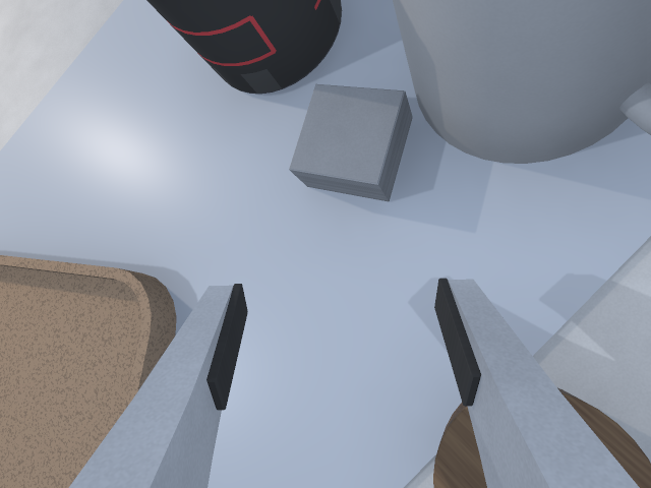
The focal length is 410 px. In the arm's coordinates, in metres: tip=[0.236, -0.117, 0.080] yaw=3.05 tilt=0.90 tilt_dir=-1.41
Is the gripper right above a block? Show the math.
Block: pixel (353, 140)
Spot straight below the gripper: (376, 307)
Gap right in the image ~ -0.001 m
Gap up in the image ~ 0.065 m
Image right, in the arm's axes = (cos(yaw), sin(yaw)) = (cos(3.05), sin(3.05)) = (-0.996, 0.091)
Image up, in the arm's axes = (-sin(yaw), cos(yaw)) = (-0.091, -0.996)
Move = gap right * image right + gap up * image up = -0.001 * (-0.996, 0.091) + 0.065 * (-0.091, -0.996) = (-0.005, -0.065) m
Goal = tip + move = (0.236, -0.117) + (-0.005, -0.065) = (0.231, -0.182) m
Distance to move = sqrt((-0.005)**2 + (-0.065)**2) = 0.065 m
Lined up (within 0.02 m)? 0.065 >= 0.02, so no
